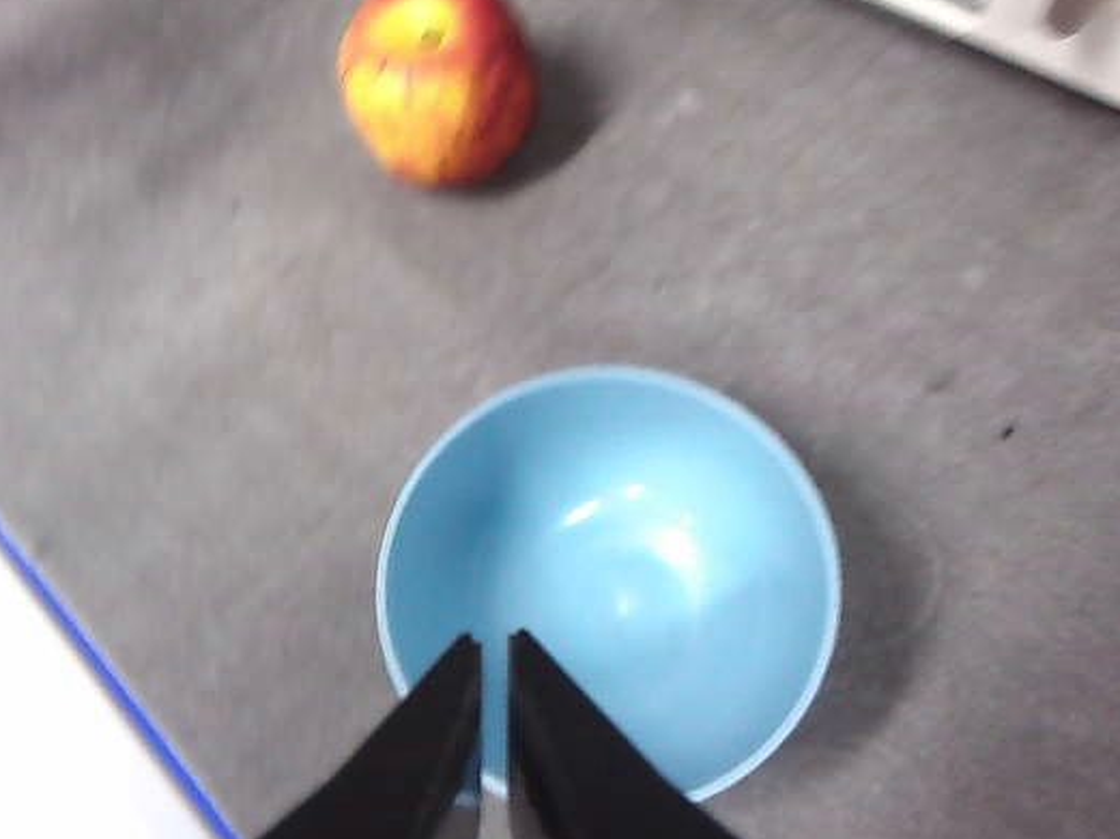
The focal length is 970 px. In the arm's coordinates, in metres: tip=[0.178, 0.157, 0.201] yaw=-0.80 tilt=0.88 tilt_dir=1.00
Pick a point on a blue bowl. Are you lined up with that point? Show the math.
Blue bowl: pixel (613, 513)
Spot straight below the gripper: (651, 818)
Offset right in the picture: about -0.004 m
Offset up in the picture: about 0.090 m
Picture right, in the arm's axes = (cos(yaw), sin(yaw)) = (cos(-0.80), sin(-0.80)) = (0.697, -0.717)
Picture up, in the arm's axes = (-sin(yaw), cos(yaw)) = (0.717, 0.697)
Move = offset right * picture right + offset up * picture up = -0.004 * (0.697, -0.717) + 0.090 * (0.717, 0.697) = (0.062, 0.066) m
New position = tip + move = (0.178, 0.157) + (0.062, 0.066) = (0.240, 0.223) m
Length of the move = sqrt(0.062^2 + 0.066^2) = 0.091 m
Lined up (within 0.02 m)? 0.091 >= 0.02, so no
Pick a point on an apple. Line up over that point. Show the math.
Apple: pixel (437, 67)
Spot straight below the gripper: (651, 818)
Offset right in the picture: about -0.049 m
Offset up in the picture: about 0.232 m
Picture right, in the arm's axes = (cos(yaw), sin(yaw)) = (cos(-0.80), sin(-0.80)) = (0.697, -0.717)
Picture up, in the arm's axes = (-sin(yaw), cos(yaw)) = (0.717, 0.697)
Move = offset right * picture right + offset up * picture up = -0.049 * (0.697, -0.717) + 0.232 * (0.717, 0.697) = (0.132, 0.197) m
New position = tip + move = (0.178, 0.157) + (0.132, 0.197) = (0.310, 0.354) m
Length of the move = sqrt(0.132^2 + 0.197^2) = 0.237 m
Lined up before the move (within 0.02 m)? 0.237 >= 0.02, so no
